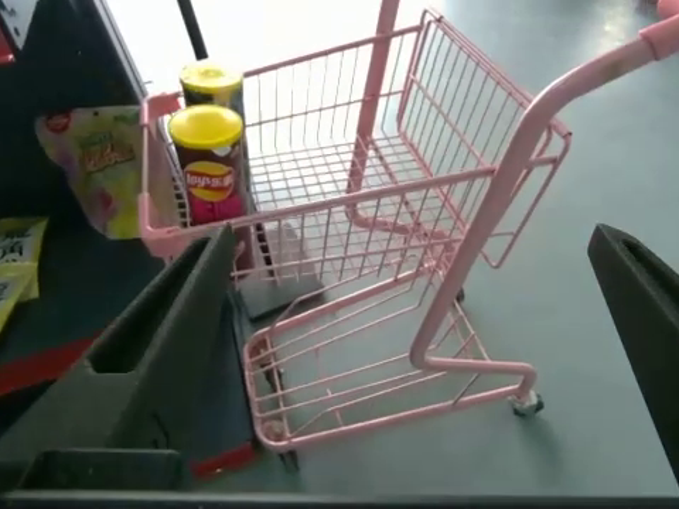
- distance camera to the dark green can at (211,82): 20 inches.
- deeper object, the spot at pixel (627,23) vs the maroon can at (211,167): The spot at pixel (627,23).
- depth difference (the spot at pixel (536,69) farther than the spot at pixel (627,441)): 47 inches.
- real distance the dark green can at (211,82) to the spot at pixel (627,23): 114 inches.
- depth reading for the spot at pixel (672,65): 84 inches.
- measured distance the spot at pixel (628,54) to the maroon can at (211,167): 16 inches.
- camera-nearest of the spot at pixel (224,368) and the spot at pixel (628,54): The spot at pixel (628,54).
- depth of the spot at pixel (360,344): 48 inches.
